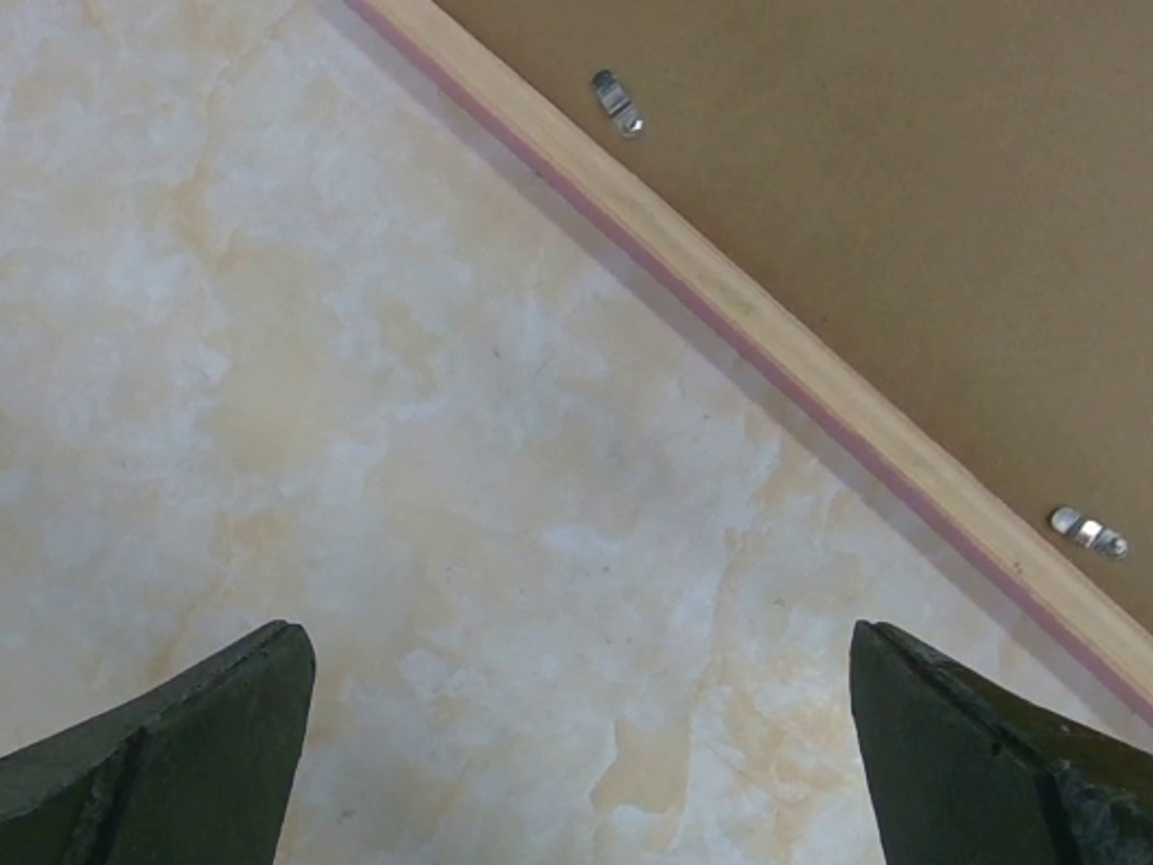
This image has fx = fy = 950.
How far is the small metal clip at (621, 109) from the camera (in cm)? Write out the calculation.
Actual span ≈ 2.4 cm
Edge pixels: (597, 76), (638, 132)
Span in pixels = √((638 - 597)² + (132 - 76)²) = 69 px
Depth = focal length × actual span / span in pixels = 950 × 2.4 / 69 = 33.0 cm
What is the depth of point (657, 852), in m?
0.305
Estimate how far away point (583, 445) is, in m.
0.313
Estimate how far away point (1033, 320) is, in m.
0.296
